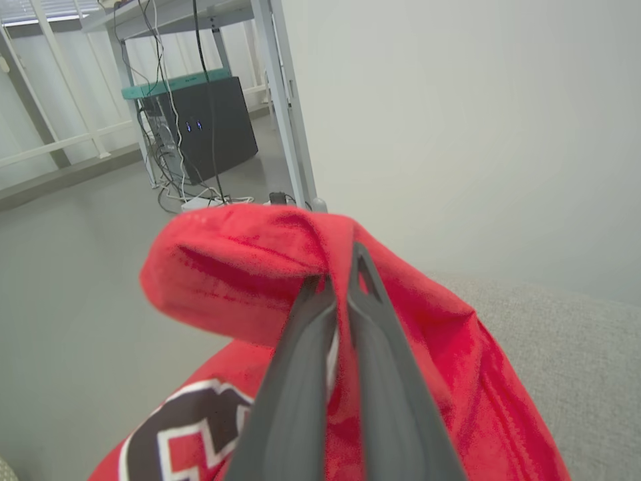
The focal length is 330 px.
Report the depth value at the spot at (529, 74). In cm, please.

41.7 cm

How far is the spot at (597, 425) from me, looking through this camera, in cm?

18.1 cm

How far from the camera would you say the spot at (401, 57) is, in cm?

52.2 cm

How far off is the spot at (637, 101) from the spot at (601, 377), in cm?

36.6 cm

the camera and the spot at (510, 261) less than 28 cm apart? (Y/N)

N

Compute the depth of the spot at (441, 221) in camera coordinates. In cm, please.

64.0 cm

